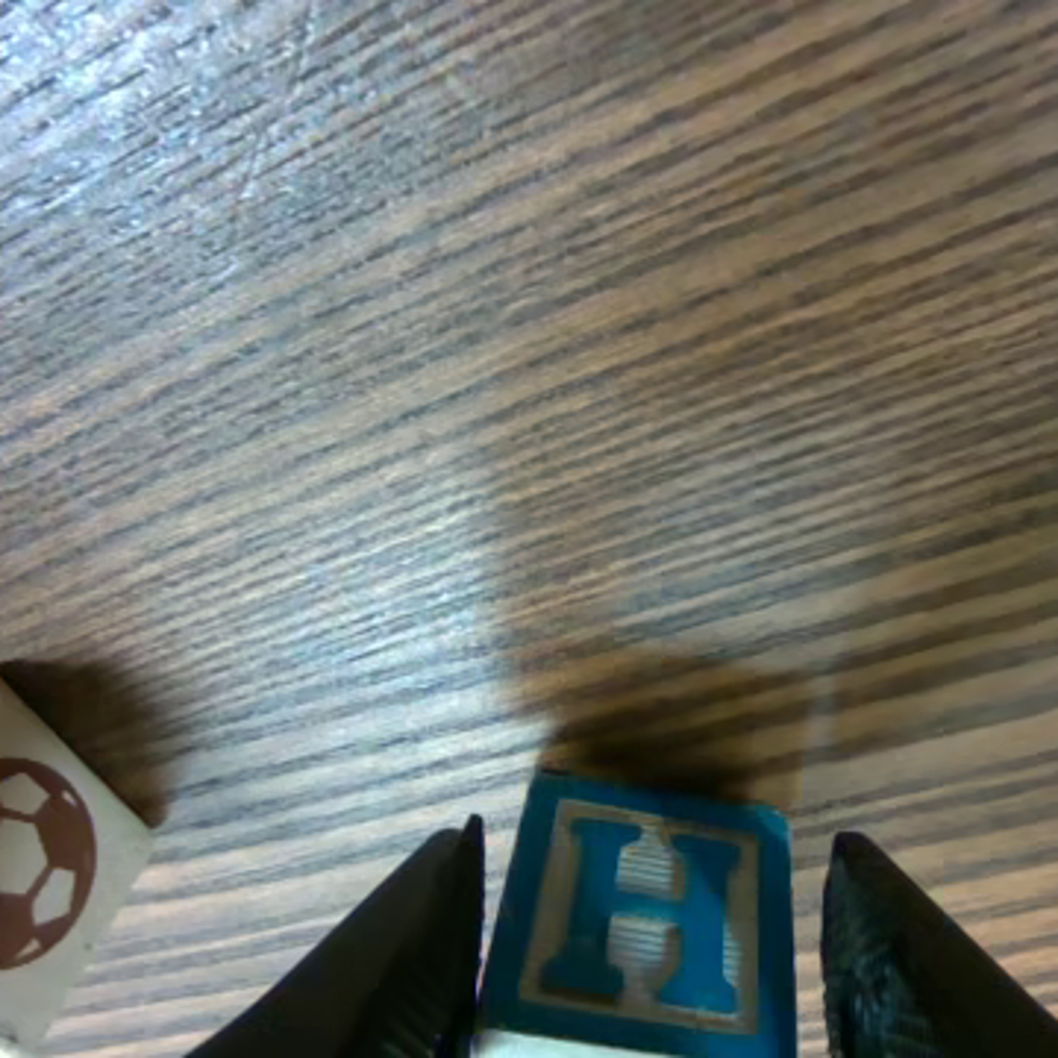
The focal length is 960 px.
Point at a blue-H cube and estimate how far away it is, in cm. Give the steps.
Pixel: (639, 965)
Edge pixels: (499, 913), (787, 917)
Apparent span = sqrt((787 - 499)^2 + (917 - 913)^2) = 288 px
Real span ≈ 2.7 cm
Depth = focal length * real span / apparent span = 960 * 2.7 / 288 = 9.0 cm
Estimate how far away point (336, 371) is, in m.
0.081
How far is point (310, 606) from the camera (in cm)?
9.7
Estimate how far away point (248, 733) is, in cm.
10.9
